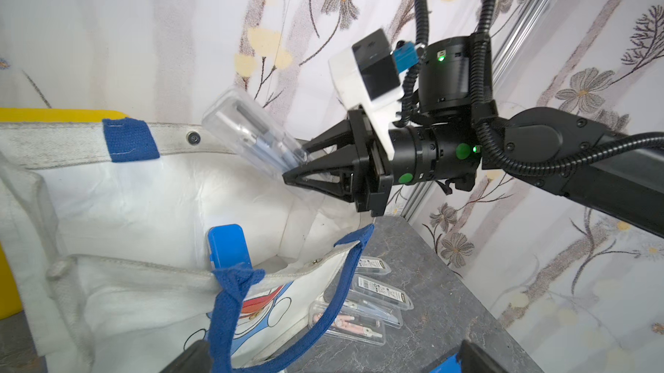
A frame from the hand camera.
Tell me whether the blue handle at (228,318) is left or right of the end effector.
Left.

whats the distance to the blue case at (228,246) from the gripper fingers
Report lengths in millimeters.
~289 millimeters.

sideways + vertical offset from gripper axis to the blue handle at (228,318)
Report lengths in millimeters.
Left 69 millimeters, then down 41 millimeters.

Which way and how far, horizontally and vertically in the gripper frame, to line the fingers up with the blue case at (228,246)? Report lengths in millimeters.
Left 148 millimeters, then down 108 millimeters.

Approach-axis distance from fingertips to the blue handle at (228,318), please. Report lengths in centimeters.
~5.1 centimeters.

